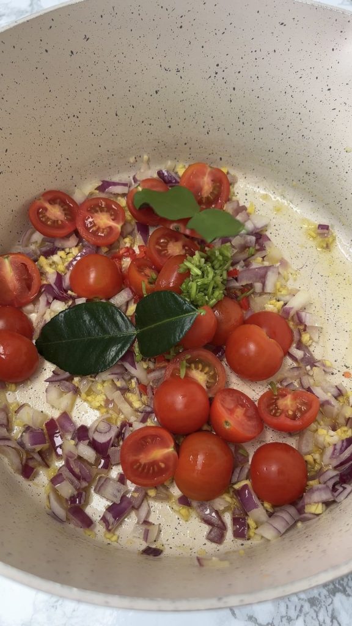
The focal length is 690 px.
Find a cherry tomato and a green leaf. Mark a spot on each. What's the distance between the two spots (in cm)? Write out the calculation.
Cherry tomato: at (203, 466), depth ~ 30.8 cm
Green leaf: at (85, 338), depth ~ 32.5 cm
Gap in the image plane ~ 7.9 cm
Depth gap = 32.5 - 30.8 = 1.7 cm
Distance = sqrt(gap in the image plane**2 + depth gap**2) = sqrt(7.9**2 + 1.7**2) = 8.1 cm
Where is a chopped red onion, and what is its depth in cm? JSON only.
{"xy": [252, 504], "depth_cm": 31.8}
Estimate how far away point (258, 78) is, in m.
0.357
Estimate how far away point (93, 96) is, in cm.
35.6
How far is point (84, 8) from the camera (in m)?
0.326
